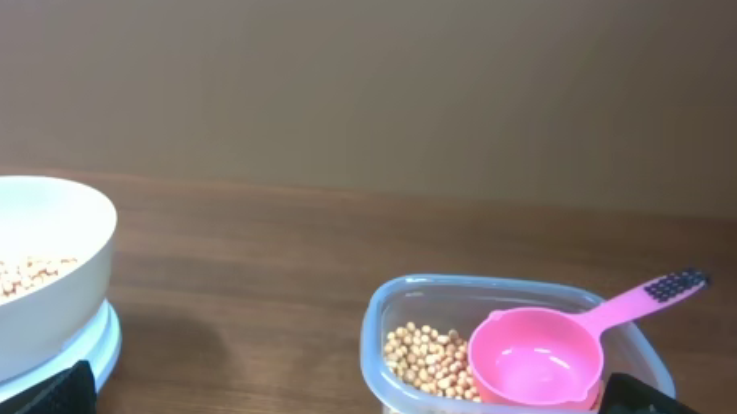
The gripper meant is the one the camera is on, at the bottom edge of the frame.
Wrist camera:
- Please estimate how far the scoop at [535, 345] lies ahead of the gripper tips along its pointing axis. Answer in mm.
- That'd be 191 millimetres.
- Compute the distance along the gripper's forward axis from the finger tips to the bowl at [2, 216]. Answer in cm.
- Close to 26.0 centimetres.
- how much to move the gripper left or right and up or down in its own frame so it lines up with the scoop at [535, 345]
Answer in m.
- The gripper should go 0.116 metres right and 0.145 metres down.
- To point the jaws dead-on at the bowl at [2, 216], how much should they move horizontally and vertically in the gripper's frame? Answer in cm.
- To line the gripper up with the bowl at [2, 216] in its own frame, it should move 25.0 centimetres left and 9.0 centimetres down.
